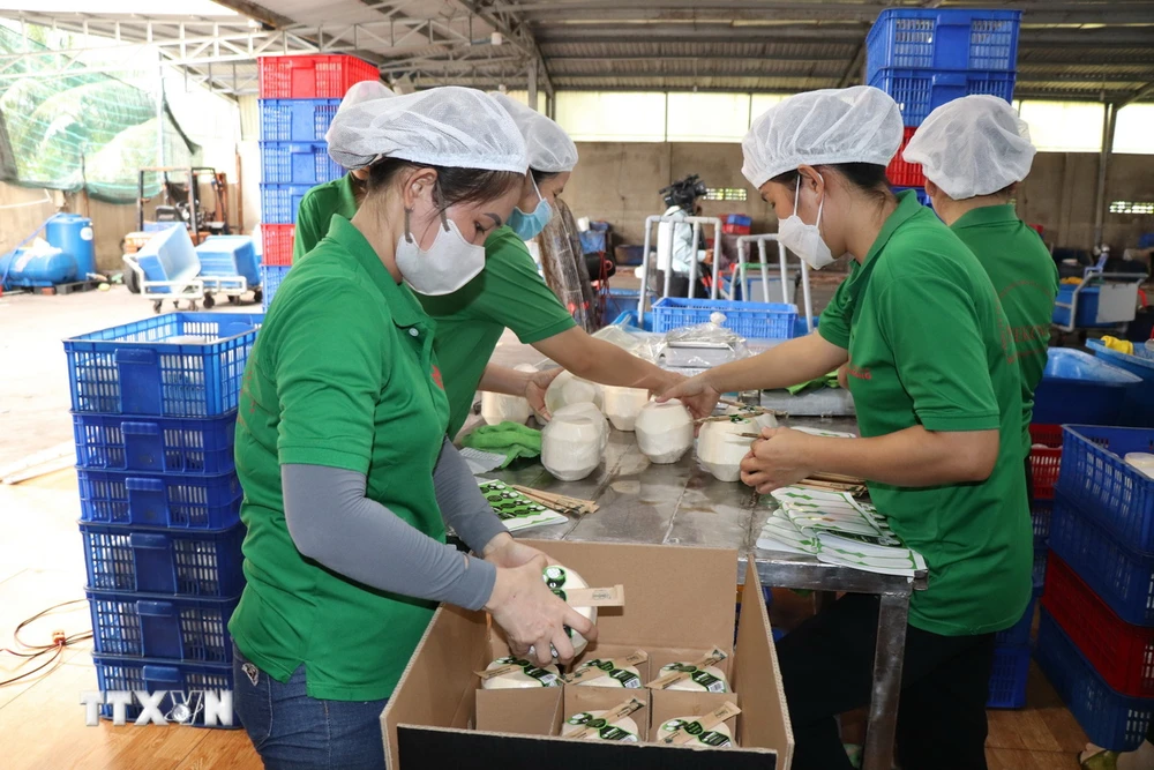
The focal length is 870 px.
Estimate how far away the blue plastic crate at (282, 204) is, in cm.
610.2
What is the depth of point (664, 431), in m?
2.180
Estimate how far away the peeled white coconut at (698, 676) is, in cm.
142.9
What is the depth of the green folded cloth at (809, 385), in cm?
285.4
